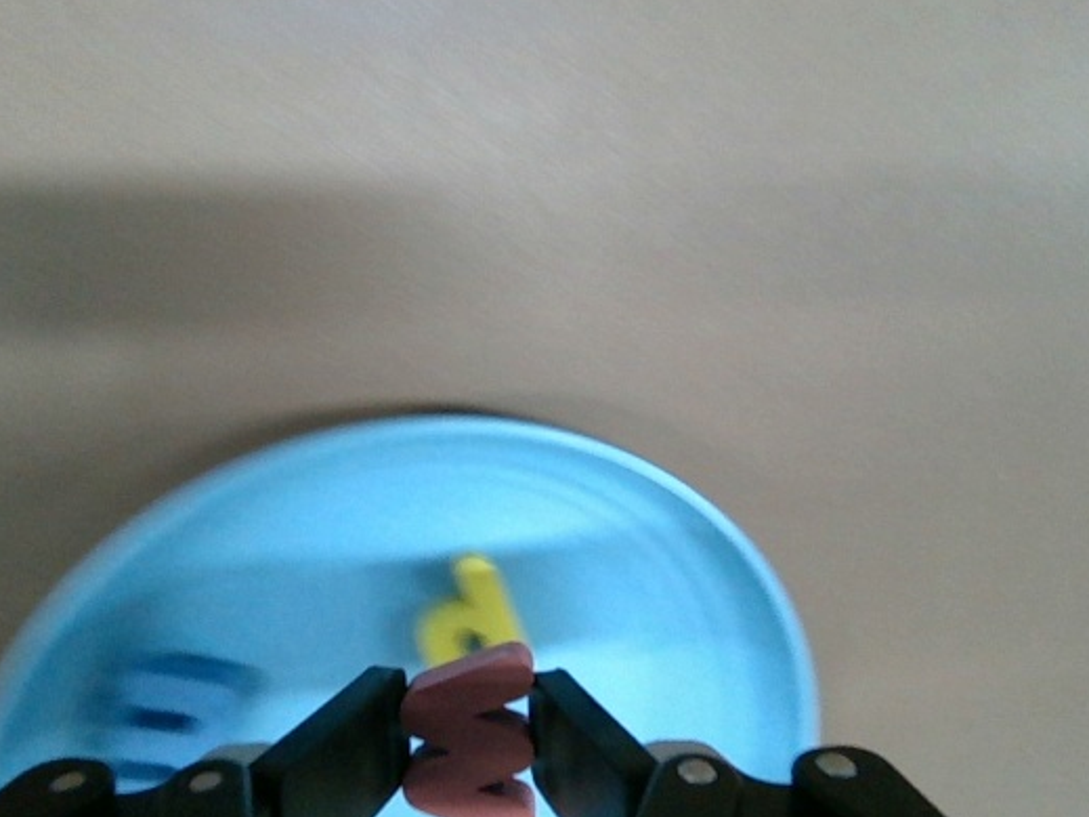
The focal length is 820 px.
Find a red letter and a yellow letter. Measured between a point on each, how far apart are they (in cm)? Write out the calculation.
Red letter: at (468, 746), depth ≈ 14.2 cm
Yellow letter: at (460, 610), depth ≈ 19.6 cm
Difference in the image plane ≈ 1.2 cm
Depth difference = 19.6 - 14.2 = 5.4 cm
Distance = sqrt(difference in the image plane^2 + depth difference^2) = sqrt(1.2^2 + 5.4^2) = 5.5 cm
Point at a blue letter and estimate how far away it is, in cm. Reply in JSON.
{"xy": [171, 715], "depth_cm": 18.8}
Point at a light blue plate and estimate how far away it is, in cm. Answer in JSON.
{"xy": [668, 582], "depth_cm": 21.1}
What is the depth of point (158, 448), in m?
0.179
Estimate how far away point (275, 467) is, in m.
0.163
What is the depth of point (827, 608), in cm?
23.3
